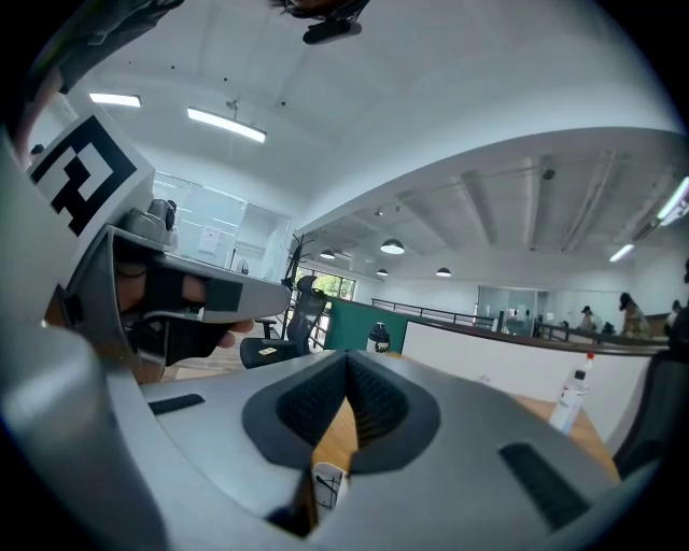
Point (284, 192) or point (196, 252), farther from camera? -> point (284, 192)
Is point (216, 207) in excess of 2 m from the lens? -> yep
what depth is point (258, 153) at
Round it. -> 2.7 m
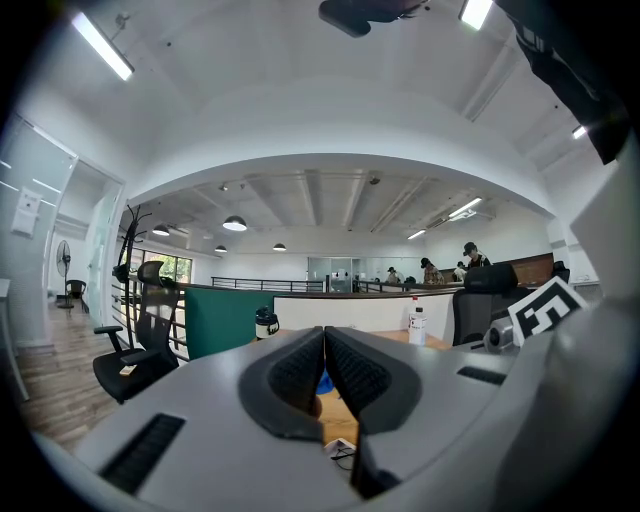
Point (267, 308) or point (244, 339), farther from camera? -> point (244, 339)
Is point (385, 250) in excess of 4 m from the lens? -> yep
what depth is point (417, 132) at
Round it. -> 1.2 m
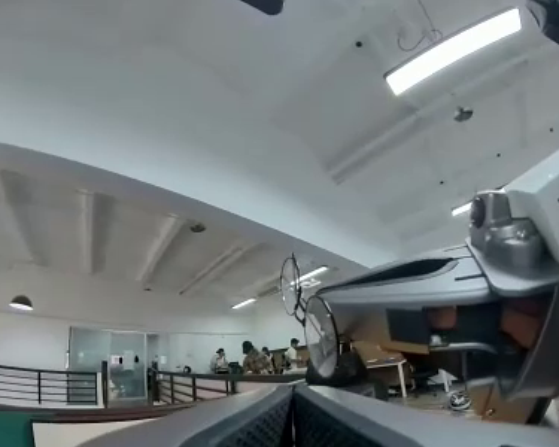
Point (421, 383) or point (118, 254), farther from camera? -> point (118, 254)
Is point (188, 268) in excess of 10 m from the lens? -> nope
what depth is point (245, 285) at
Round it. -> 5.9 m
